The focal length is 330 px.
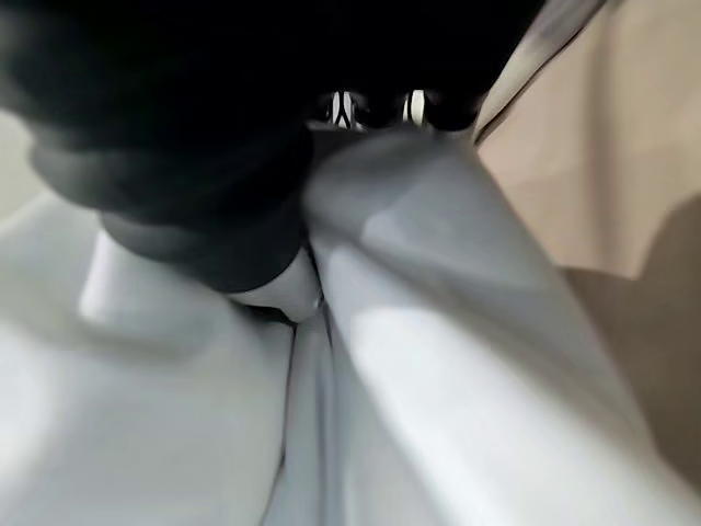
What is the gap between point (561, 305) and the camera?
83mm

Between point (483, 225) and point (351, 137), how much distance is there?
4.6 centimetres

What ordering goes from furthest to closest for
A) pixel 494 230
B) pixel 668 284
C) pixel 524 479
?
pixel 668 284 > pixel 494 230 > pixel 524 479

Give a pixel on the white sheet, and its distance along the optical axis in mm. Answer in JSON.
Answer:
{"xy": [438, 329], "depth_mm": 77}

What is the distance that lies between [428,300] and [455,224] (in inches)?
0.86

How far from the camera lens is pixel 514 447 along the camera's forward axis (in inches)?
2.51

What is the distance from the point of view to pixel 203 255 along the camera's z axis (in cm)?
7.5

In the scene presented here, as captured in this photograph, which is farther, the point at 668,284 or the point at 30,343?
the point at 668,284

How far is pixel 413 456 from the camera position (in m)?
0.072

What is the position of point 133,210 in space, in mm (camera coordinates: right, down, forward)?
(-39, -12, 61)

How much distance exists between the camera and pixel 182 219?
0.066 meters

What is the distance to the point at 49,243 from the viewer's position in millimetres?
92

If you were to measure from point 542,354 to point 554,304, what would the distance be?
1.4 cm

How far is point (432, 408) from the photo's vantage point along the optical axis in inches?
2.83

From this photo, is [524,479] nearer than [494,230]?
Yes

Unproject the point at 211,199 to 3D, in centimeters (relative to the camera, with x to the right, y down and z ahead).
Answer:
(-2.5, -1.4, 6.3)

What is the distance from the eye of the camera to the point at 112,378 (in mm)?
84
